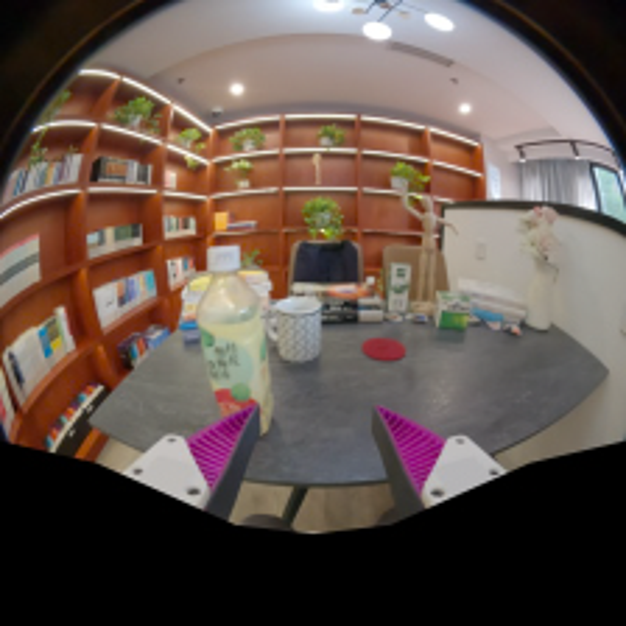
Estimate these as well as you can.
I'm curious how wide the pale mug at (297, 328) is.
3.0 inches
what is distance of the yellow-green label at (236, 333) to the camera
8.0 inches
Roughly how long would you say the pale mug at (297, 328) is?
4.6 inches
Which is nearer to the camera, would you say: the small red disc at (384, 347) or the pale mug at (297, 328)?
the pale mug
